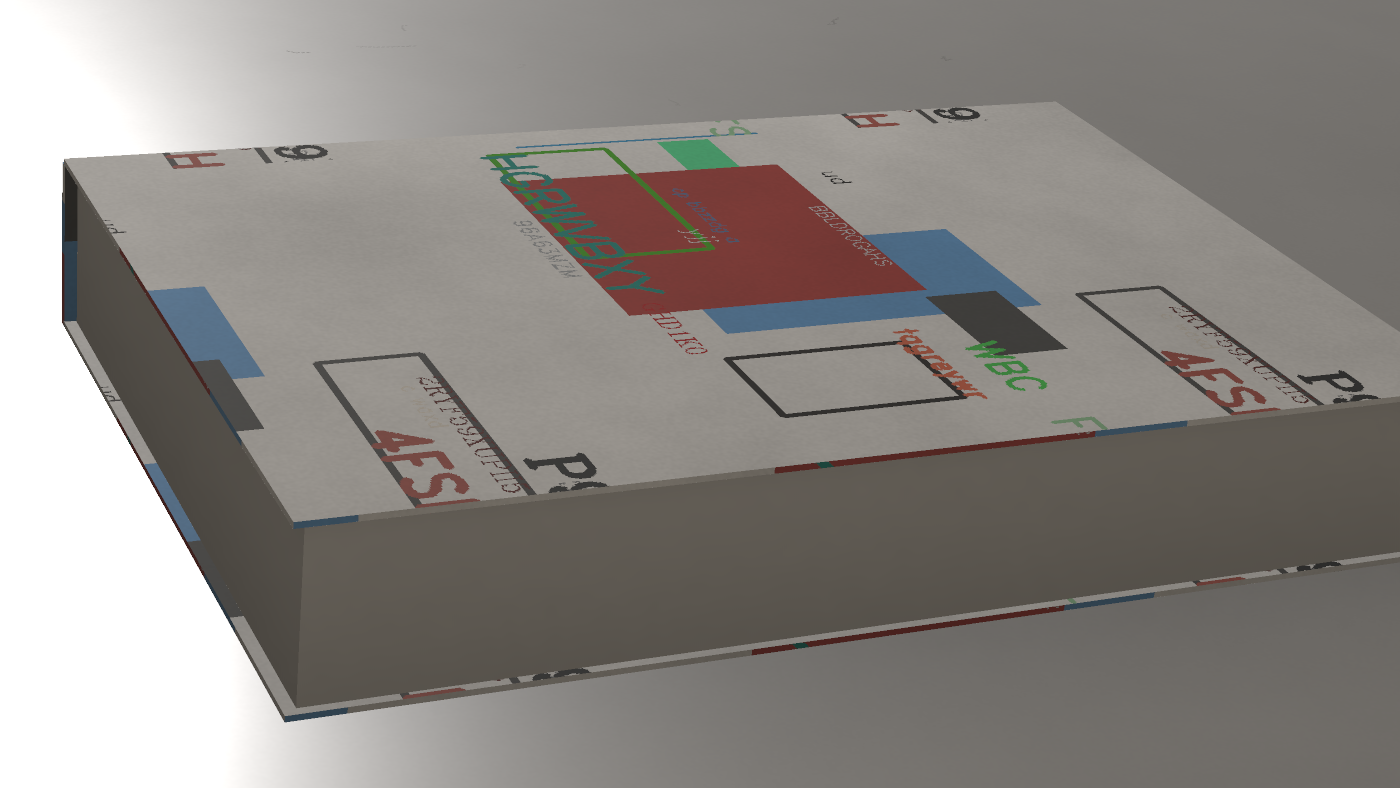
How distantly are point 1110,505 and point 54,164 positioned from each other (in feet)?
0.76

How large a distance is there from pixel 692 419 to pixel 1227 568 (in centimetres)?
9.3

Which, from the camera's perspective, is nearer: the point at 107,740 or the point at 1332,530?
the point at 107,740

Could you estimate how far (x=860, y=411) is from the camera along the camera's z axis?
411 mm

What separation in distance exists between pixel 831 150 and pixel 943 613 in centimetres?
12.0

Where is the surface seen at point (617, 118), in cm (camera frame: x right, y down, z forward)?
(-1.8, -5.9, 60.3)

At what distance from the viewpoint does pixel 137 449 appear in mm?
441

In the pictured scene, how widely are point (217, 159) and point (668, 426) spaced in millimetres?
116

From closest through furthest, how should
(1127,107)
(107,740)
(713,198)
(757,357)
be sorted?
(107,740), (757,357), (713,198), (1127,107)

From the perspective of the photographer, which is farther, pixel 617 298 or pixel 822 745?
pixel 617 298

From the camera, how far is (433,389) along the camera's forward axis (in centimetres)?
40.3

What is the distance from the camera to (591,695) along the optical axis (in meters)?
0.39

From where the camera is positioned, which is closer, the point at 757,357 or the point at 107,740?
the point at 107,740

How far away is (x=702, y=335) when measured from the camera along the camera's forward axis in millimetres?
430

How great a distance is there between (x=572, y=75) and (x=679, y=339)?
0.685ft

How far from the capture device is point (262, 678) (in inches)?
15.13

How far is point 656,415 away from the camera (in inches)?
15.85

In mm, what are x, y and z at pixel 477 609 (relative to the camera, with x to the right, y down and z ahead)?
(-30, 29, 383)

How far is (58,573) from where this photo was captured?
15.97 inches

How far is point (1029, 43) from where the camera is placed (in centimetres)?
68.0

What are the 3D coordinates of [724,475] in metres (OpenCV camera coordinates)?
(0.003, 0.011, 0.389)

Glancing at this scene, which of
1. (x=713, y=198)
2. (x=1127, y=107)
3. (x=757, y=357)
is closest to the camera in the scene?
(x=757, y=357)

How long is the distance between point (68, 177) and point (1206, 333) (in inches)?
7.40
